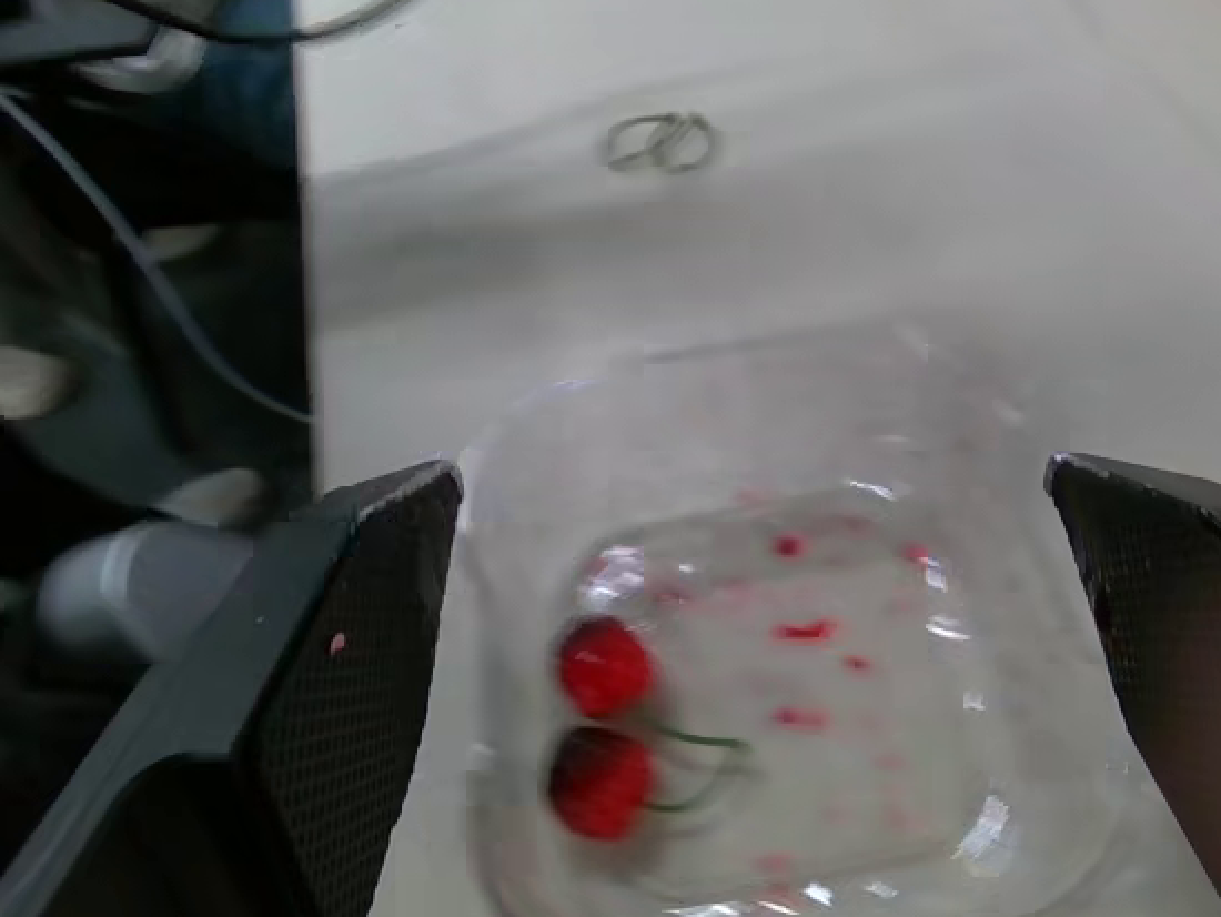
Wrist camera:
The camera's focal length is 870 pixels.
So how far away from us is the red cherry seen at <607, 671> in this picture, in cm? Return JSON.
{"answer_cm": 25.0}
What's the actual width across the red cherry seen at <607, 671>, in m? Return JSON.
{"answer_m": 0.025}
